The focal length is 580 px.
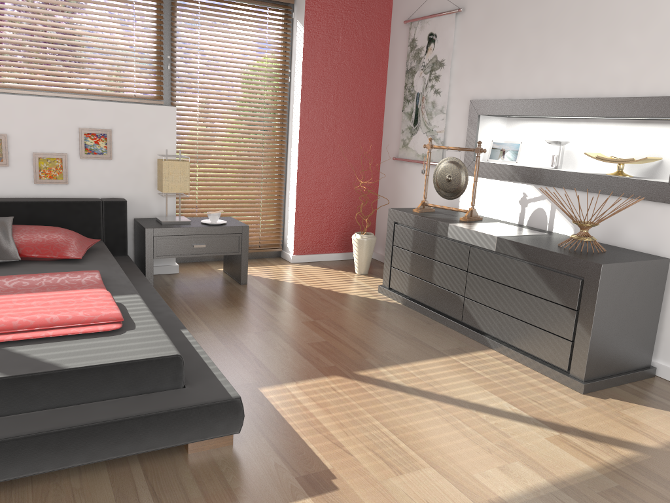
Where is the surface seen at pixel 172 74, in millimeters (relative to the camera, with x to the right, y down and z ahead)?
(-1197, -1298, 4271)

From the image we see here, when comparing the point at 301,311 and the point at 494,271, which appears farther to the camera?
the point at 301,311

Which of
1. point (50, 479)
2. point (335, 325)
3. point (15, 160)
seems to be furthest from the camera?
point (15, 160)

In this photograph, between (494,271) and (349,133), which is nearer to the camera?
(494,271)

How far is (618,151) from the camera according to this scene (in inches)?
132

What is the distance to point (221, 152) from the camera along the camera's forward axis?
4.58 metres

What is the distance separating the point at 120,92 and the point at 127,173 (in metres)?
0.65

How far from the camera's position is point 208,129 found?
4.49 meters

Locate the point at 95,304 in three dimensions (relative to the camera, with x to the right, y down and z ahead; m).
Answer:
(-0.98, 0.21, 2.37)

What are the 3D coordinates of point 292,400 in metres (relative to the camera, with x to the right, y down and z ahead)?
(-0.18, 0.62, 2.42)

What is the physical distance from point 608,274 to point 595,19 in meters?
1.50

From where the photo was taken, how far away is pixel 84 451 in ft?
5.85

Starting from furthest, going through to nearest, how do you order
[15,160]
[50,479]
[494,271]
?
[15,160] > [494,271] > [50,479]

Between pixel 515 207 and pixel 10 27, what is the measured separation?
3.49 meters

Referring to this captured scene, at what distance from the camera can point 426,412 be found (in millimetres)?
2391

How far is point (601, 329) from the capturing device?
2651mm

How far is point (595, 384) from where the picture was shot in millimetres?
2684

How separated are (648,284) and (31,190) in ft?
11.9

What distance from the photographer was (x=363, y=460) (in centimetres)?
201

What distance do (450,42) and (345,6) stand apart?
3.20 feet

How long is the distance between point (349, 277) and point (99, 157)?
198 cm

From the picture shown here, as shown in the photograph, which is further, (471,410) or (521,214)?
(521,214)

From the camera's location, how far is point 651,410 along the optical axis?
2.54 metres
